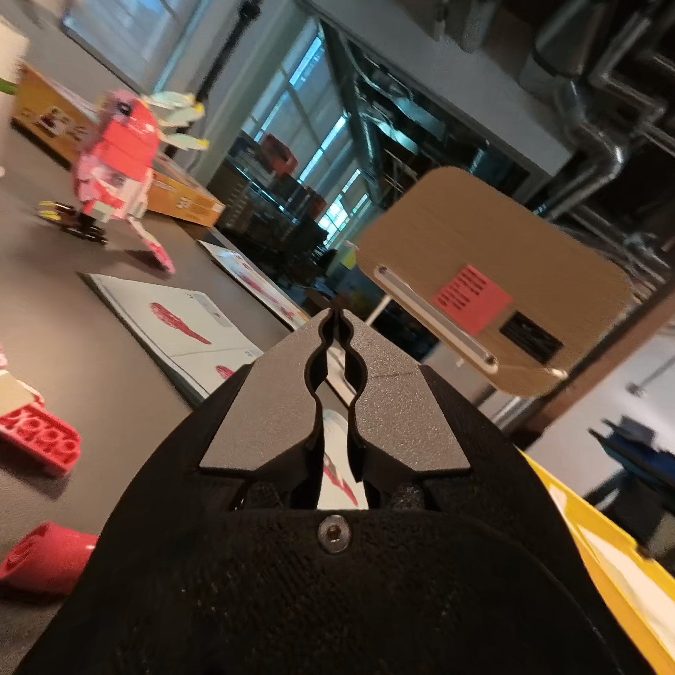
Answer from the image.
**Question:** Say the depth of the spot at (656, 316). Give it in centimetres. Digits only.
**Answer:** 223.2

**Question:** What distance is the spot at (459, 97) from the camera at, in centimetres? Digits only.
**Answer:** 243.9

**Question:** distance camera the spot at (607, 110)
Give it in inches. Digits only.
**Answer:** 83.4

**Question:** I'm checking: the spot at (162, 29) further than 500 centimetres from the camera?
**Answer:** no

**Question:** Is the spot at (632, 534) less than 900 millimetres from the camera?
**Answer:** no

